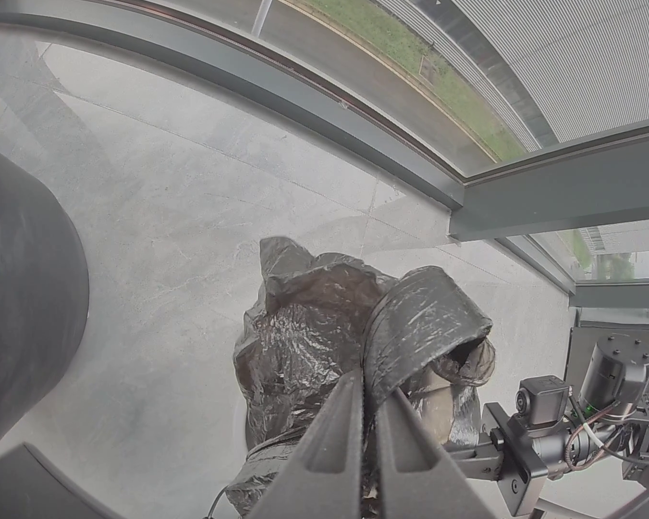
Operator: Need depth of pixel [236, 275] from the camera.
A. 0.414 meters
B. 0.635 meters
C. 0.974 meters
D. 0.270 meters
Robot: A
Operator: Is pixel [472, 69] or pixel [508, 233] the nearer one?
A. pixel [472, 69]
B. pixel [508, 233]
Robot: A
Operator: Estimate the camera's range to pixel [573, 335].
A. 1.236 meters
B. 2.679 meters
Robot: A
